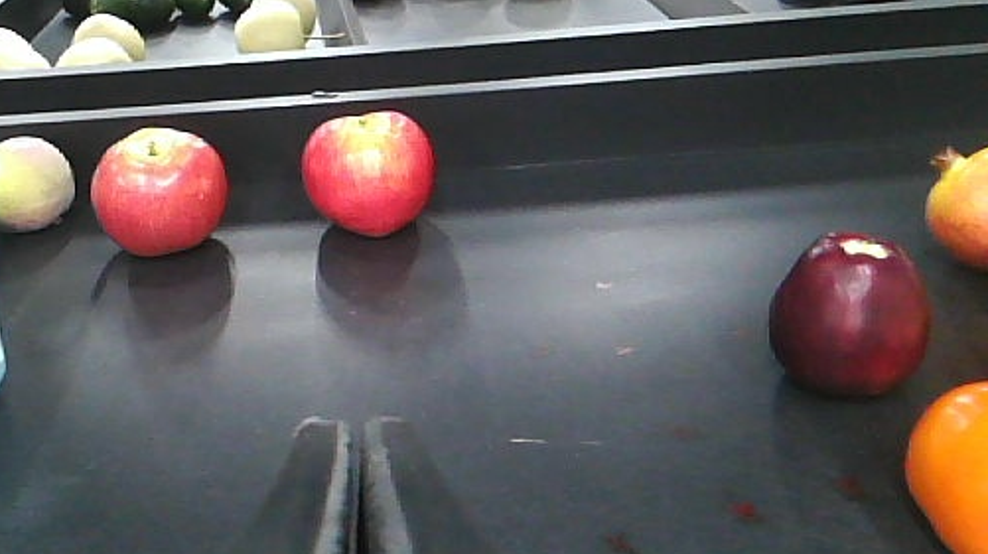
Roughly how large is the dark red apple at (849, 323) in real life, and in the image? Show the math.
True size ~ 8.5 cm
Edge pixels: (849, 233), (849, 395)
Apparent size = 395 - 233 = 162 px
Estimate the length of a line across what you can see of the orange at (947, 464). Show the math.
True size ~ 6.6 cm
Edge pixels: (947, 393), (947, 547)
Apparent size = 547 - 393 = 154 px
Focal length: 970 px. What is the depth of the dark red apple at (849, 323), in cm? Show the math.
Distance from the camera = focal length * true size / apparent size = 970 * 8.5 / 162 = 50.9 cm
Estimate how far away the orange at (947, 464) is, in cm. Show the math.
Distance from the camera = focal length * true size / apparent size = 970 * 6.6 / 154 = 41.6 cm
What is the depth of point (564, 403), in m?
0.548
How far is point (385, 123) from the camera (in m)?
0.726
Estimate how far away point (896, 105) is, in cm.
82.0
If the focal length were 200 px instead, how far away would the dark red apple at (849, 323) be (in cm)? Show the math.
Distance from the camera = focal length * true size / apparent size = 200 * 8.5 / 162 = 10.5 cm
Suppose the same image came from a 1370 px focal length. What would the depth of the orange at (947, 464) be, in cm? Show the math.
Distance from the camera = focal length * true size / apparent size = 1370 * 6.6 / 154 = 58.7 cm
